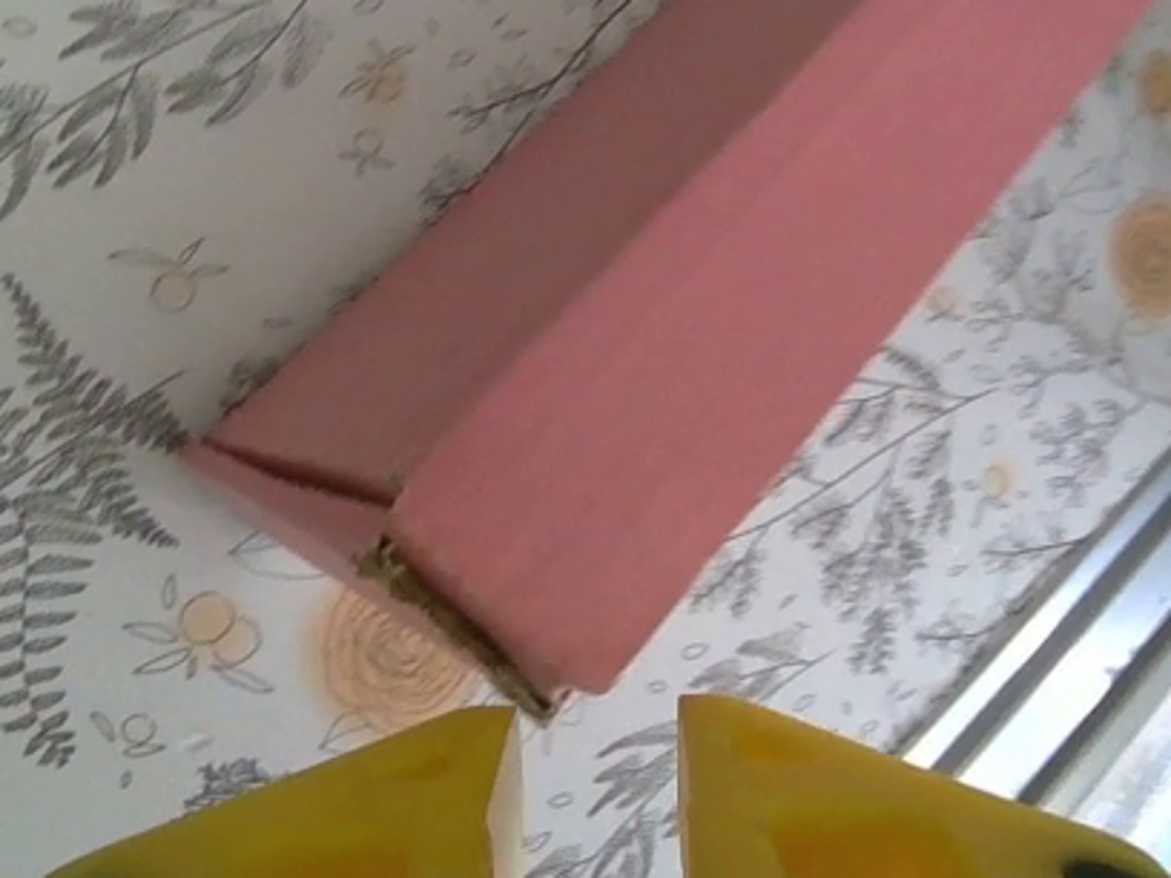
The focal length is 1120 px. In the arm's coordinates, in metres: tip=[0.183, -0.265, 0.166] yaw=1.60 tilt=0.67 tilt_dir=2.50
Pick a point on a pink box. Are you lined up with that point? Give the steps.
Pink box: at (526, 434)
Where the gripper would land if lowered vertically: (263, 554)
Error right in the picture: about 0.005 m
Error up in the picture: about 0.026 m
Picture right, in the arm's axes = (cos(yaw), sin(yaw)) = (cos(1.60), sin(1.60)) = (-0.029, 1.000)
Picture up, in the arm's axes = (-sin(yaw), cos(yaw)) = (-1.000, -0.029)
Move = error right * picture right + error up * picture up = 0.005 * (-0.029, 1.000) + 0.026 * (-1.000, -0.029) = (-0.026, 0.004) m
New position = tip + move = (0.183, -0.265) + (-0.026, 0.004) = (0.157, -0.261) m
Length of the move = sqrt((-0.026)^2 + 0.004^2) = 0.026 m
Lined up (within 0.02 m)? 0.026 >= 0.02, so no
